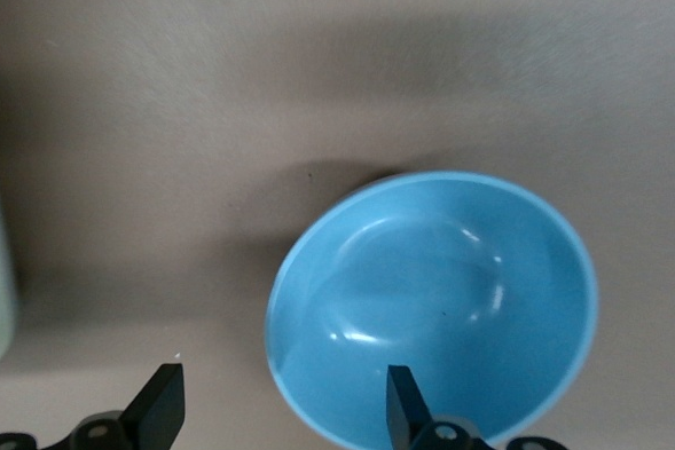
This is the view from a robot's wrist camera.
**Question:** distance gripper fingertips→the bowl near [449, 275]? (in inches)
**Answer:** approx 4.0 in

